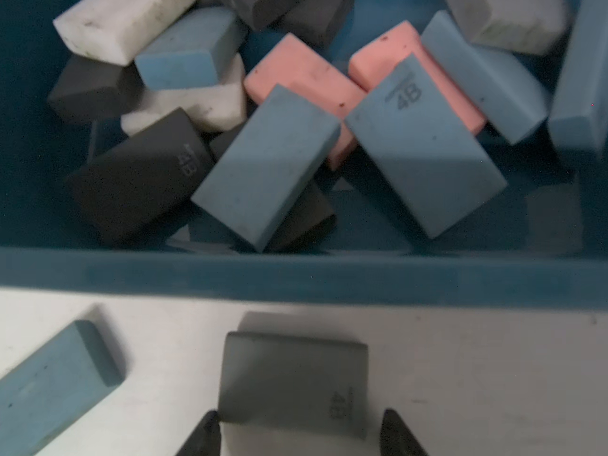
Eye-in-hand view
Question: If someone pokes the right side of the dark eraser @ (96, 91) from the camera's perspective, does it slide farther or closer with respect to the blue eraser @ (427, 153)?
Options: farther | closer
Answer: farther

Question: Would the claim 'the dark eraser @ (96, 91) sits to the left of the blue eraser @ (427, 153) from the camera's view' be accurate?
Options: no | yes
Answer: yes

